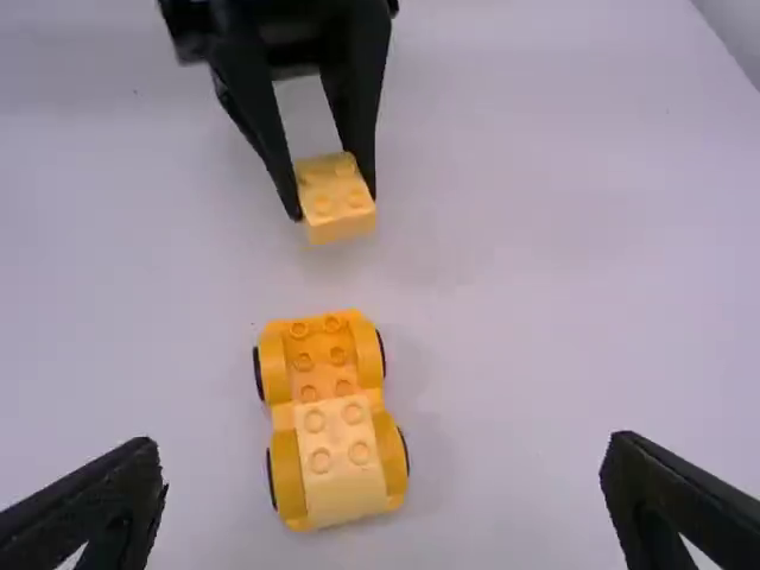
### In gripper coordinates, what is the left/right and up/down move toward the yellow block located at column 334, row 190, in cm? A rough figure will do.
2 centimetres to the left and 2 centimetres up

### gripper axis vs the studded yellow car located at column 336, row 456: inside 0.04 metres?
nope

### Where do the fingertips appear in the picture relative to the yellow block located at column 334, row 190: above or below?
below

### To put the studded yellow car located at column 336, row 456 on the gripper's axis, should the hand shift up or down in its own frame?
down

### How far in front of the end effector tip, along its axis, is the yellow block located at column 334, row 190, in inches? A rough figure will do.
6 inches

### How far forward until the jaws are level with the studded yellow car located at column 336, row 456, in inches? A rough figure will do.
3 inches

